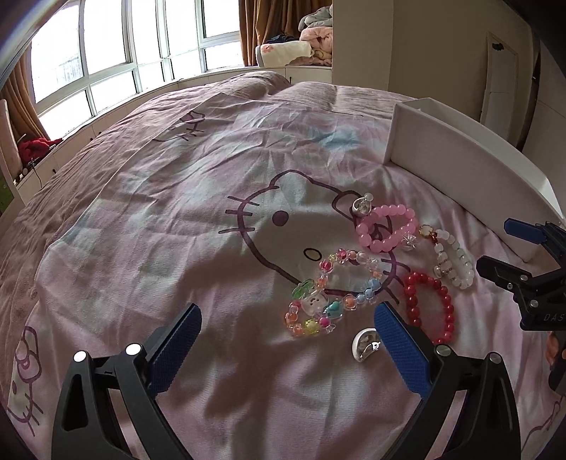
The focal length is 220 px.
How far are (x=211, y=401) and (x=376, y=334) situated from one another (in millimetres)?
117

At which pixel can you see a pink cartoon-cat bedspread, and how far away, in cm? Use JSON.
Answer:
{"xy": [177, 219], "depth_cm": 17.5}

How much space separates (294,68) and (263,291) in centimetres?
184.1

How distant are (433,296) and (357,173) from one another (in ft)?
0.544

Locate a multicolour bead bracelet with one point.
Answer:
[368,288]

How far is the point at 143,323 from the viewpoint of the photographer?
0.118m

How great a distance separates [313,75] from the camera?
131.8 cm

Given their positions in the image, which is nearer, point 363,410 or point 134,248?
point 363,410

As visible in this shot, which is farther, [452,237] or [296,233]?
[452,237]

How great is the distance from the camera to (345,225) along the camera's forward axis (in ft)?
0.643

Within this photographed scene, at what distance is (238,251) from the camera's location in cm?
16.0

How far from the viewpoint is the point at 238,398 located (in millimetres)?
102

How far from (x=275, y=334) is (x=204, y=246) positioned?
0.274 ft

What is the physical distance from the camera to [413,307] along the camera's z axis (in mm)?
151

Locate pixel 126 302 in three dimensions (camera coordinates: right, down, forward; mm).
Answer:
(-118, 43, 125)

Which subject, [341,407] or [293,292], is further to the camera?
[293,292]

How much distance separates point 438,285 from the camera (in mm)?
166

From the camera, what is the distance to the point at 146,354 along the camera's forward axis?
0.063 metres

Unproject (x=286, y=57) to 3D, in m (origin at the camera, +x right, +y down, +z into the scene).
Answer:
(0.003, -1.459, 1.229)
